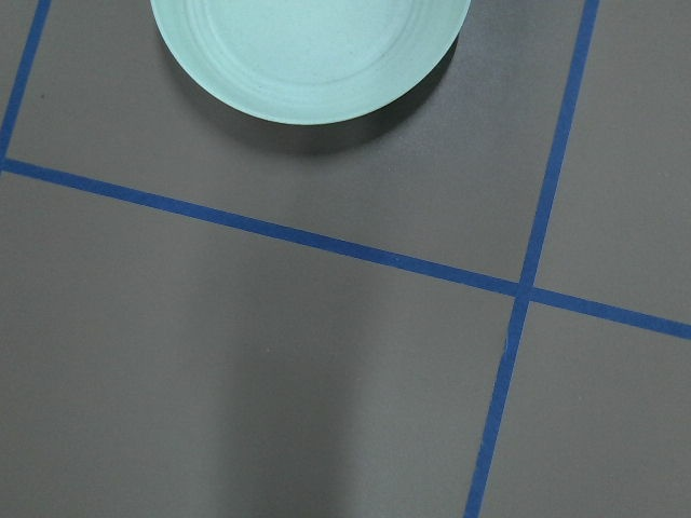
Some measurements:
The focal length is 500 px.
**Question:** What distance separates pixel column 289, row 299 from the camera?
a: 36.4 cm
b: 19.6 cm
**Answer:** a: 36.4 cm

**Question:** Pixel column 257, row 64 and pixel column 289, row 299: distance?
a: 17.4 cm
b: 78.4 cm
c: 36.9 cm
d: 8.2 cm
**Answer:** a: 17.4 cm

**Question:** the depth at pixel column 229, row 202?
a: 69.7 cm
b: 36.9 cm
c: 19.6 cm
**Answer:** b: 36.9 cm

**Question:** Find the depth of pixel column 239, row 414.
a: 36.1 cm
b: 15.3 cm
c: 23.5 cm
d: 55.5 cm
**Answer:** a: 36.1 cm

